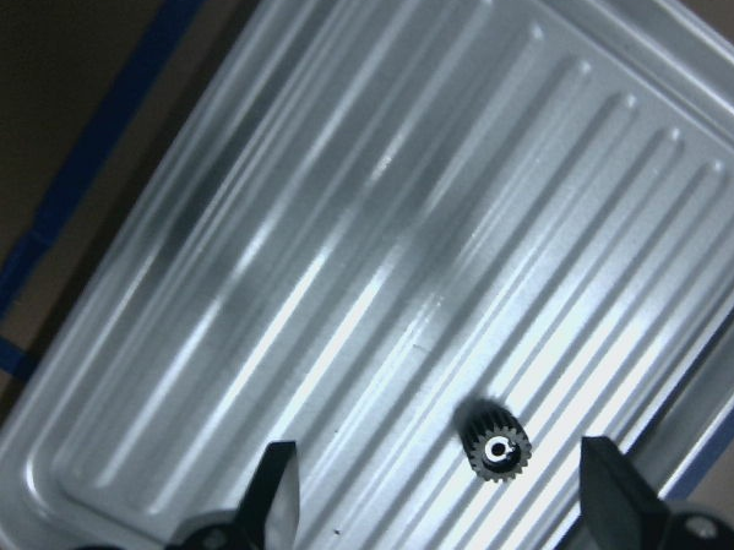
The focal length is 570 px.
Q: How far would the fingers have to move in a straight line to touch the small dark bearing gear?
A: around 44 millimetres
